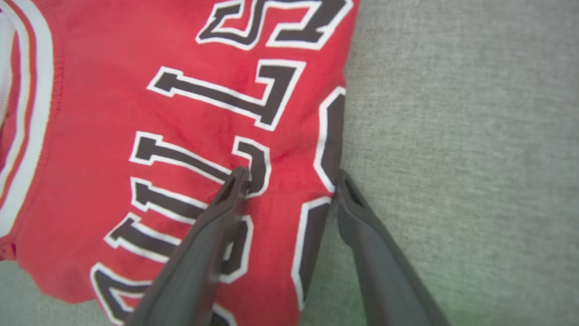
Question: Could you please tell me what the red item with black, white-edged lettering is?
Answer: A sports jersey

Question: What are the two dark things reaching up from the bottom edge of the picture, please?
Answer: They appear to be the fingers of a gripper.

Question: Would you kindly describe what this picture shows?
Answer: A close-up view shows a gripper's two dark fingers at the edge of a red jersey with black and white lettering, lying on a plain grey surface.

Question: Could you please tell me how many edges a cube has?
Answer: Twelve edges

Question: Is the spot near <485, 136> at a shallower depth than the jersey near <132, 112>? (Y/N)
Answer: Y.

